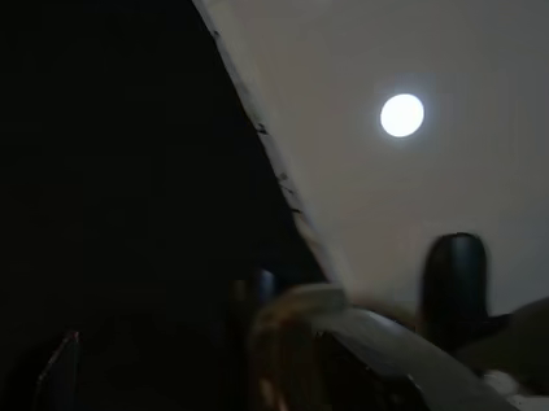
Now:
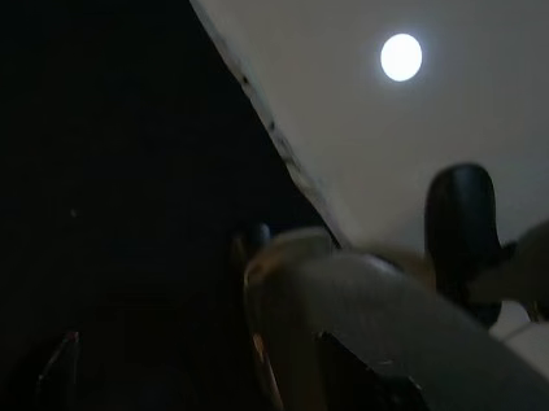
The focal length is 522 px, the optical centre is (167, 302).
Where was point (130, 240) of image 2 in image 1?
[132, 270]
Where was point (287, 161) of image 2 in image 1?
[295, 211]
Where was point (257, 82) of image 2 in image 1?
[273, 132]
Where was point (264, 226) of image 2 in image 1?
[266, 272]
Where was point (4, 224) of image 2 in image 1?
[9, 240]
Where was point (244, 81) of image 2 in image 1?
[261, 129]
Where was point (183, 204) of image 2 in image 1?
[189, 240]
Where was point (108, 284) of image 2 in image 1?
[105, 311]
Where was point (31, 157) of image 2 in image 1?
[44, 177]
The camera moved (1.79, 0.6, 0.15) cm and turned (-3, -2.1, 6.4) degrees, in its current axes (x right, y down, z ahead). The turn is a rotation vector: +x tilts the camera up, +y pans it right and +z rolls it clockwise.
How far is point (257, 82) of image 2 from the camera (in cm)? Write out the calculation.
Match in image 1: (273, 132)
Lens distortion: small
Without the rotation = (273, 132) rotated by (3, 2.1, -6.4) degrees = (274, 88)
Disparity in x = 274 - 257 = 17 px
Pixels from centre = 274 - 167 = 107 px
Depth = (focal length · move right - pixels from centre · move ahead) / disparity = (522 · 1.79 - 107 · 0.15) / 17 = (934.38 - 16.05) / 17 = 918.33 / 17 = 54.0 cm
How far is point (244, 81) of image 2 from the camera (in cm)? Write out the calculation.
Match in image 1: (261, 129)
Lens distortion: small
Without the rotation = (261, 129) rotated by (3, 2.1, -6.4) degrees = (261, 86)
Disparity in x = 261 - 244 = 17 px
Pixels from centre = 261 - 167 = 94 px
Depth = (focal length · move right - pixels from centre · move ahead) / disparity = (522 · 1.79 - 94 · 0.15) / 17 = (934.38 - 14.1) / 17 = 920.28 / 17 = 54.1 cm
